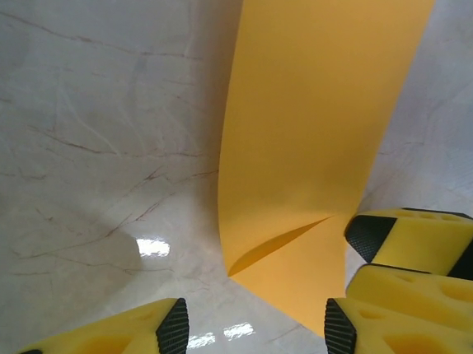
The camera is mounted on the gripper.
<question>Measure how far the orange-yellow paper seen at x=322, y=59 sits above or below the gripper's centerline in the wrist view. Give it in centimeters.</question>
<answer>6.5 cm up</answer>
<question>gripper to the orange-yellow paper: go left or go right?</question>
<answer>right</answer>
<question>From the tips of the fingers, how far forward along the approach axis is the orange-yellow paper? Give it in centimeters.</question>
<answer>~5.4 cm</answer>
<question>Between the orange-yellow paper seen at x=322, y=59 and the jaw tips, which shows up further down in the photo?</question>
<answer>the jaw tips</answer>
